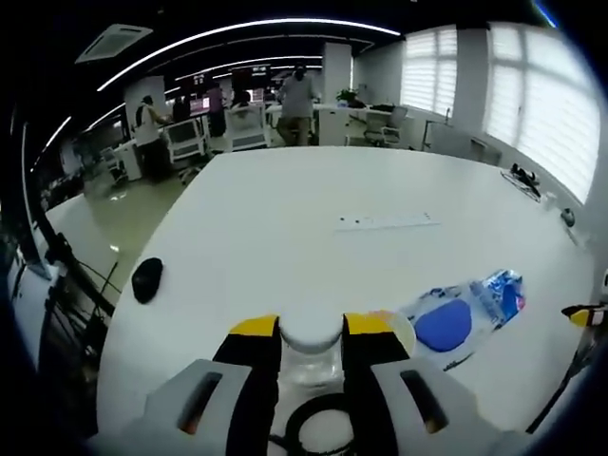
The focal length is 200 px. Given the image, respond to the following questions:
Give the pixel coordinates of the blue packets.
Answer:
(463, 316)

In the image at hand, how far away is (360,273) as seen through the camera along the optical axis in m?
0.33

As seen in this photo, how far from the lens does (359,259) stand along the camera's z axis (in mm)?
349

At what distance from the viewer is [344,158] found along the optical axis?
29.82 inches

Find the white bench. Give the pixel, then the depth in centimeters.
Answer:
[313, 218], 44.4 centimeters

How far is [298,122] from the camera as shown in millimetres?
2446

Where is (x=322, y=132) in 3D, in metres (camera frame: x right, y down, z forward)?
(0.177, -1.437, 2.822)

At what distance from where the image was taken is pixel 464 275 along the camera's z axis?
0.990 ft

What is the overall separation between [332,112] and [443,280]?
9.807 ft

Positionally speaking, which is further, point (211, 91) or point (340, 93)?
point (340, 93)

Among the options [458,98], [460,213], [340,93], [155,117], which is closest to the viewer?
[460,213]

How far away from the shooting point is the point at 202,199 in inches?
20.52

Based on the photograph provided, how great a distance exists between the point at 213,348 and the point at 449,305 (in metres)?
0.36

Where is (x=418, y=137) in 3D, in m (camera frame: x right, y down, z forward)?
(1.728, -1.441, 2.665)

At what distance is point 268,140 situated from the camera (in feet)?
7.21

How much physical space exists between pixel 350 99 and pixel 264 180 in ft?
10.57

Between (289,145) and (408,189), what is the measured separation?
8.127ft

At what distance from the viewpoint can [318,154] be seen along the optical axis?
788 millimetres

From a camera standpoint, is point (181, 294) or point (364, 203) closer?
point (181, 294)
